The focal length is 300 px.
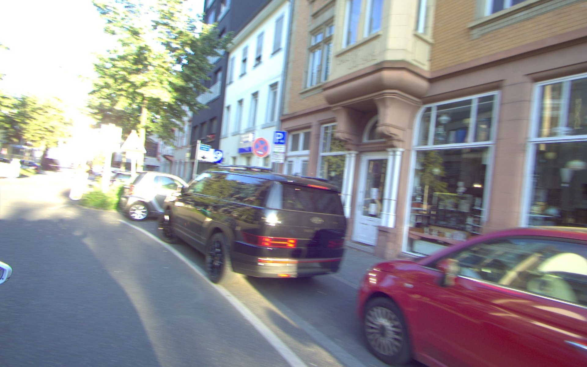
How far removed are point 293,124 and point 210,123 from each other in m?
12.3

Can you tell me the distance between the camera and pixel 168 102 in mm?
12586

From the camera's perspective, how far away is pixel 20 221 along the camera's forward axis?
722cm

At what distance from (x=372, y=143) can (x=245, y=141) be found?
9346 mm

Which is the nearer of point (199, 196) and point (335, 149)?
point (199, 196)

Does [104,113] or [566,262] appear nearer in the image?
[566,262]

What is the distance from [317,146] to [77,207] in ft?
30.9

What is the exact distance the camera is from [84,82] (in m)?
13.0

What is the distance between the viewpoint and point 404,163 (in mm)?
7707

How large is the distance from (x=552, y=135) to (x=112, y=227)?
392 inches

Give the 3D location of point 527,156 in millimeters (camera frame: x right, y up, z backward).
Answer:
(4381, 639, -5681)

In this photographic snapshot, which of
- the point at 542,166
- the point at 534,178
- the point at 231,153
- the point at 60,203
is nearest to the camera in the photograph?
the point at 534,178

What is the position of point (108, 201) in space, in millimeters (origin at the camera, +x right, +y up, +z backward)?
(-7040, -339, -11424)

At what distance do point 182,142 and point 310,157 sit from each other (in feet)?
79.5

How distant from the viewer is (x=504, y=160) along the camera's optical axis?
5.88 m

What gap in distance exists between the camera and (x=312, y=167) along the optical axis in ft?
37.0

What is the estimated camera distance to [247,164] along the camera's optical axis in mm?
17059

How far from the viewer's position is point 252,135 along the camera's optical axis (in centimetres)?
1584

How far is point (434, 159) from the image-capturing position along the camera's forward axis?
42.0 feet

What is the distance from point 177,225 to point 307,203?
2676mm

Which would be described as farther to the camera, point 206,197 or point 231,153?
point 231,153

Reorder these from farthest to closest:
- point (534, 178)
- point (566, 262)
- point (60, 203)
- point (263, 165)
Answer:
point (263, 165) > point (60, 203) > point (534, 178) > point (566, 262)

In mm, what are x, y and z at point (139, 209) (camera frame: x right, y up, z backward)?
(-4832, -532, -9394)
